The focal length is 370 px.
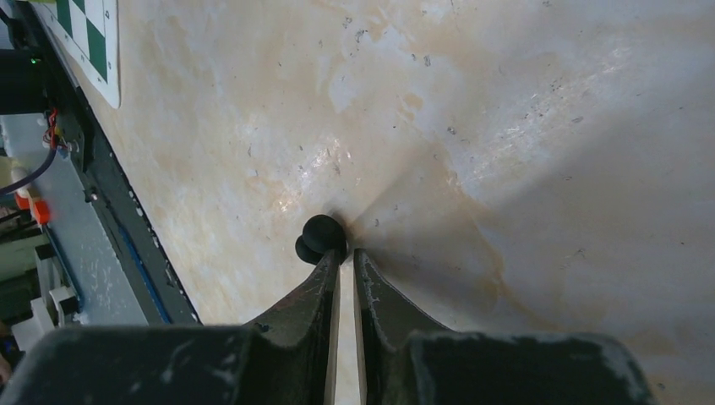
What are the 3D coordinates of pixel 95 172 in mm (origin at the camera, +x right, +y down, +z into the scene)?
(-274, -31, 380)

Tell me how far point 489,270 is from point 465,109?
0.050m

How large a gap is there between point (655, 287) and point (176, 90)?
0.801 ft

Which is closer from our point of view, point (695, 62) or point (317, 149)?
point (695, 62)

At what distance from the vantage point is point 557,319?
105 mm

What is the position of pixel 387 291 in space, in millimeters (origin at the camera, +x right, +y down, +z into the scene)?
(8, 24, 97)

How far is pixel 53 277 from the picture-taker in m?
0.729

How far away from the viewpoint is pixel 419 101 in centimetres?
11.6

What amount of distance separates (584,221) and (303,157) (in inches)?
4.26

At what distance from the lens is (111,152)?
33.8 centimetres

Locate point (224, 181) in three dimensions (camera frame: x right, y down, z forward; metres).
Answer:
(-0.077, -0.012, 0.212)

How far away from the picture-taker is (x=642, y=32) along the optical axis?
0.253ft

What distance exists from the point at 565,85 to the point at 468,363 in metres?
0.082

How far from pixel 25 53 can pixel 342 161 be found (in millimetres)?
413

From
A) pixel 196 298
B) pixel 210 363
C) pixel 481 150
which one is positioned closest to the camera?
pixel 210 363

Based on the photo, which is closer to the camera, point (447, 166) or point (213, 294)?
point (447, 166)

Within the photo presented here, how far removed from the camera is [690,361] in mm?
86

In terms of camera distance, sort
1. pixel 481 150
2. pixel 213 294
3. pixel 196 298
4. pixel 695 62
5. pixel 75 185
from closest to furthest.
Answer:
1. pixel 695 62
2. pixel 481 150
3. pixel 213 294
4. pixel 196 298
5. pixel 75 185

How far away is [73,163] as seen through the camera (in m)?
0.423

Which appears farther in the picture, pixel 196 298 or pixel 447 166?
pixel 196 298

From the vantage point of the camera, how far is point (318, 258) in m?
0.152

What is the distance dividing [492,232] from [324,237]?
2.63 inches

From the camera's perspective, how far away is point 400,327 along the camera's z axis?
0.073m
